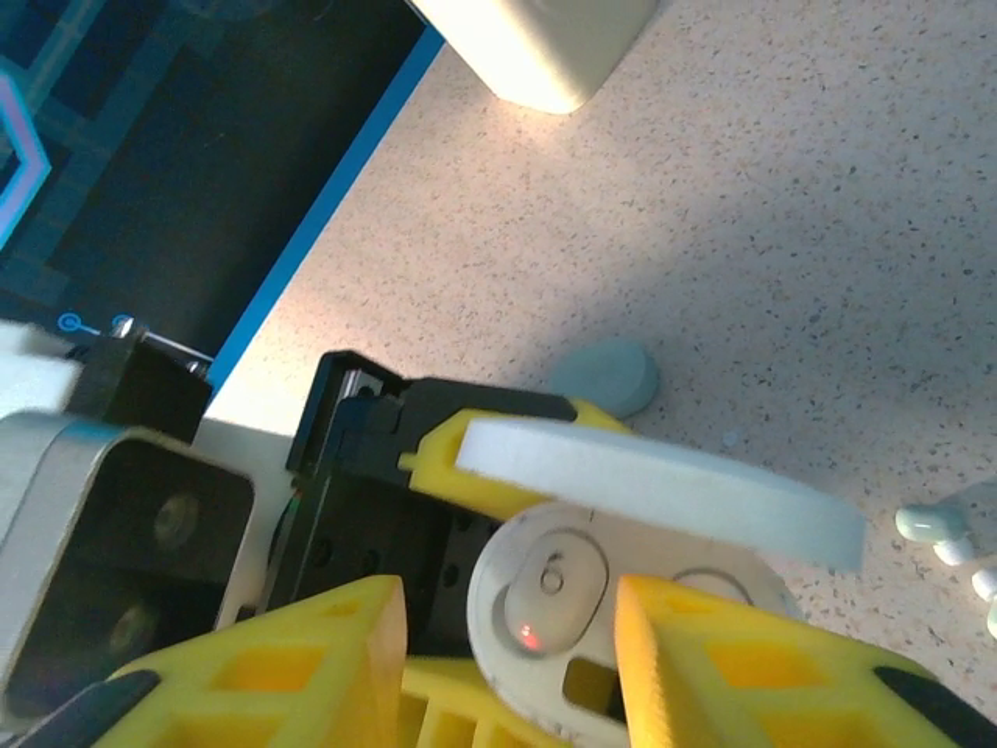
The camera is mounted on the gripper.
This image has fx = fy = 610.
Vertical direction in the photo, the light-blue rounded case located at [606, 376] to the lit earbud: down.
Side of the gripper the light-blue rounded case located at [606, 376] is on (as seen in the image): right
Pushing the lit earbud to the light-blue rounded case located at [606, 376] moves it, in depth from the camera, farther
